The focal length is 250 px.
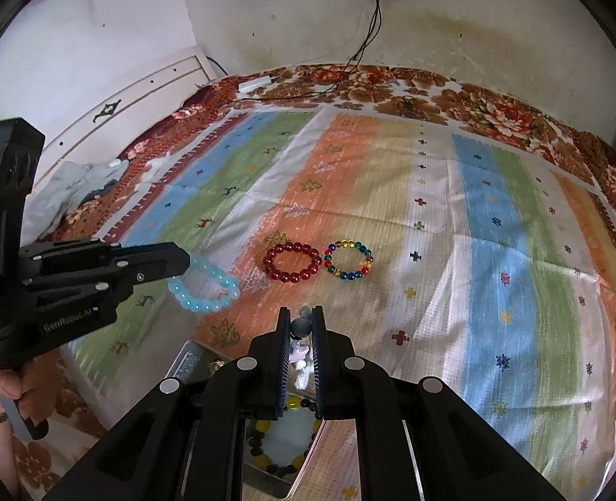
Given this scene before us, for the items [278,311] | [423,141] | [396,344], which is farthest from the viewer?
[423,141]

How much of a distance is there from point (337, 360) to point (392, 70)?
40.52 inches

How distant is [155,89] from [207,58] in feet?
1.235

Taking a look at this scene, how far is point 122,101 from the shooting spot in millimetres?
679

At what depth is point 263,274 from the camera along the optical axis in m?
0.326

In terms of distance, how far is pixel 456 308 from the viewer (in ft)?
0.848

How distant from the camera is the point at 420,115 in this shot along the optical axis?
0.610 metres

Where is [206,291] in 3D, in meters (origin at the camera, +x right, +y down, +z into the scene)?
(-0.134, 0.054, 0.309)

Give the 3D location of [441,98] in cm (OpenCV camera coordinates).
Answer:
(45.3, -51.9, 64.6)

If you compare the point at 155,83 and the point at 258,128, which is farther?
the point at 155,83

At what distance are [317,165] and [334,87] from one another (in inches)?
20.21

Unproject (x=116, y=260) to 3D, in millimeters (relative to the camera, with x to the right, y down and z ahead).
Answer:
(-109, 5, 112)

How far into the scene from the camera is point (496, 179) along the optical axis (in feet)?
1.335

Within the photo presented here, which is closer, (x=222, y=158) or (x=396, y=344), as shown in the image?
(x=396, y=344)

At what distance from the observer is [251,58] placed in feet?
3.028

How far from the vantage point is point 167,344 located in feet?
0.855

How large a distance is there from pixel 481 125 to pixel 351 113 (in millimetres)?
420

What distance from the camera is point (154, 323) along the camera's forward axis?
0.279 meters

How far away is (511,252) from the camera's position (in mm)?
289

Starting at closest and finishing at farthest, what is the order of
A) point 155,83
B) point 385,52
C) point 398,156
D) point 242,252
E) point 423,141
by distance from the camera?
point 242,252, point 398,156, point 423,141, point 385,52, point 155,83

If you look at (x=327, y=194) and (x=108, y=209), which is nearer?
(x=327, y=194)

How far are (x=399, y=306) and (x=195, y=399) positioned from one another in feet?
0.833

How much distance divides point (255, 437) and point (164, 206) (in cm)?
45.1
